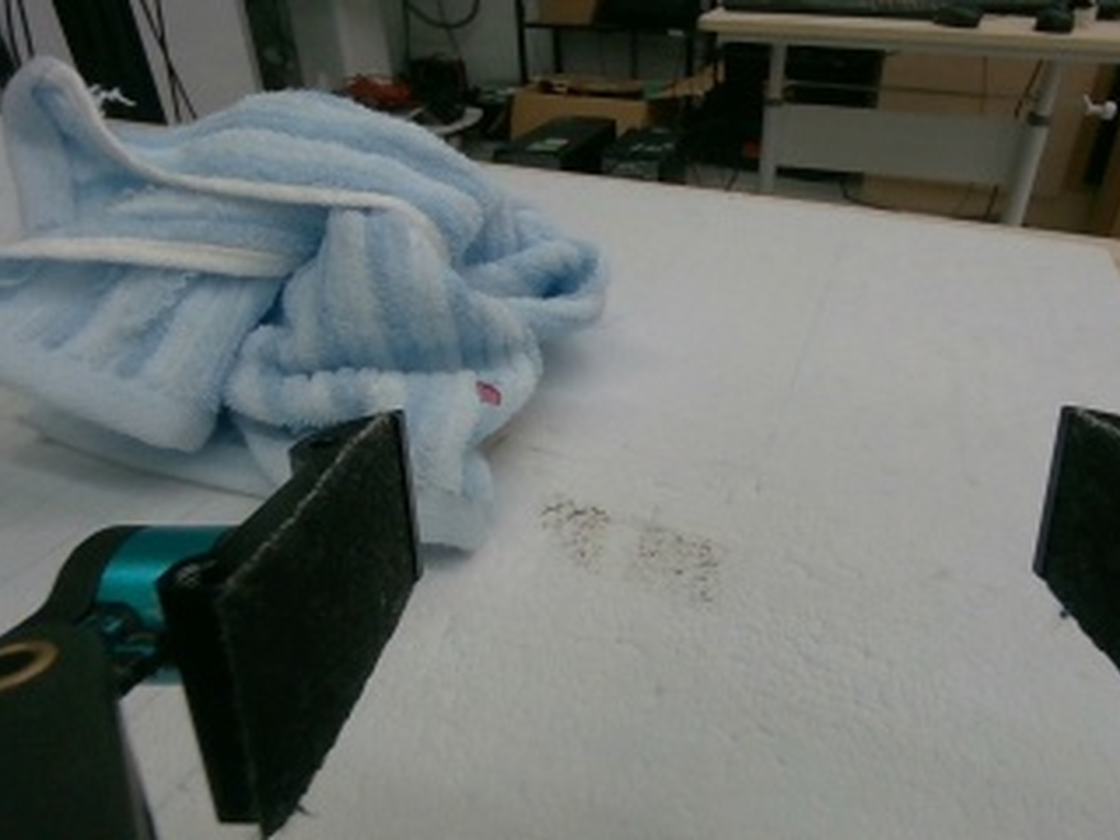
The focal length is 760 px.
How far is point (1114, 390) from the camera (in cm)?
25.6
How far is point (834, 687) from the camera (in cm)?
15.5
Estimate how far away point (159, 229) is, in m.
0.19
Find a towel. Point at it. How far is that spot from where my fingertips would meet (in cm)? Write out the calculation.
Where the fingertips would meet: at (706, 463), depth ≈ 11.2 cm
Towel: at (236, 299), depth ≈ 19.9 cm
Forward = object depth - fingertip depth = 19.9 - 11.2 = 8.7 cm
Right of the fingertips ≈ -11.6 cm
Down from the fingertips ≈ -3.8 cm
Total distance = sqrt(forward^2 + right^2 + down^2) = sqrt(8.7^2 + (-11.6)^2 + (-3.8)^2) = 15.0 cm
